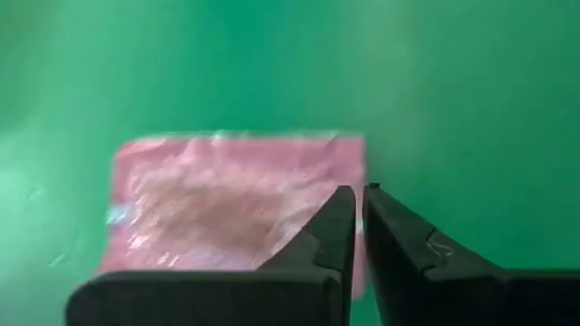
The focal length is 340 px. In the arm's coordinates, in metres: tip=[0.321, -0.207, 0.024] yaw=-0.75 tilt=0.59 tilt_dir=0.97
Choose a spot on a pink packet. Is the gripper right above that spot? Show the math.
Pink packet: at (218, 195)
Going straight down, the gripper lands at: (359, 203)
Error right in the picture: about -0.057 m
Error up in the picture: about 0.003 m
Picture right, in the arm's axes = (cos(yaw), sin(yaw)) = (cos(-0.75), sin(-0.75)) = (0.732, -0.682)
Picture up, in the arm's axes = (-sin(yaw), cos(yaw)) = (0.682, 0.732)
Move = error right * picture right + error up * picture up = -0.057 * (0.732, -0.682) + 0.003 * (0.682, 0.732) = (-0.040, 0.041) m
Goal = tip + move = (0.321, -0.207) + (-0.040, 0.041) = (0.281, -0.166) m
Length of the move = sqrt((-0.040)^2 + 0.041^2) = 0.057 m
Lined up (within 0.02 m)? 0.057 >= 0.02, so no
